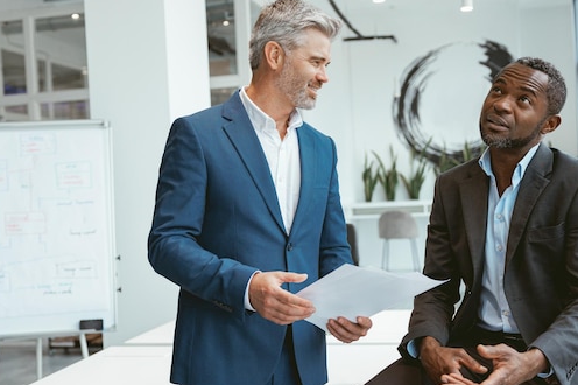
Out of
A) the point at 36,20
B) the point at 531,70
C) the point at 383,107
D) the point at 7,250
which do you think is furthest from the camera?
the point at 383,107

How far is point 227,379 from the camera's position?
5.28ft

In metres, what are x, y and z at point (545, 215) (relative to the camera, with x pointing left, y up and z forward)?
(-0.64, -0.06, 1.80)

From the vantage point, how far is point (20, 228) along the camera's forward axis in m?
3.56

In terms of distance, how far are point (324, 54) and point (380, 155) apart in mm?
8244

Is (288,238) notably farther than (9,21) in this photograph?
No

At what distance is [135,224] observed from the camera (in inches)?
164

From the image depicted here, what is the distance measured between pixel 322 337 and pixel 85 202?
2.19 meters

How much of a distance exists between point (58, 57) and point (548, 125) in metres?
5.82

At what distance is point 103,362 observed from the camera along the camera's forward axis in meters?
2.52

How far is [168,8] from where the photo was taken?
412cm

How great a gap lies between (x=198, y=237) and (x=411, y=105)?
839 centimetres

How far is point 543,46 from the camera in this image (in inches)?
366

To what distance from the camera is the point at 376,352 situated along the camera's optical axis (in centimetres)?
249

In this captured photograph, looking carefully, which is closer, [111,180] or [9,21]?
[111,180]

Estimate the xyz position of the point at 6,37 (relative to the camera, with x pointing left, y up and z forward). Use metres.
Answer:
(2.65, 1.45, 6.88)

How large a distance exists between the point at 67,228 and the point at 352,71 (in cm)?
696

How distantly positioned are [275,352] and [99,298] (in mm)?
2101

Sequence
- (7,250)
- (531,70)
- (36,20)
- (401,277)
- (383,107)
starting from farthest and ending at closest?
1. (383,107)
2. (36,20)
3. (7,250)
4. (531,70)
5. (401,277)

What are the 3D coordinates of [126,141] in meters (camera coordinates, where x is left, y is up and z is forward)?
(0.92, 0.29, 4.15)

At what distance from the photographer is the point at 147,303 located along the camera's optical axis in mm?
4161

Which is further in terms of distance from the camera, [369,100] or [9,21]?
[369,100]

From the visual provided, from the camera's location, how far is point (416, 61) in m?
9.75
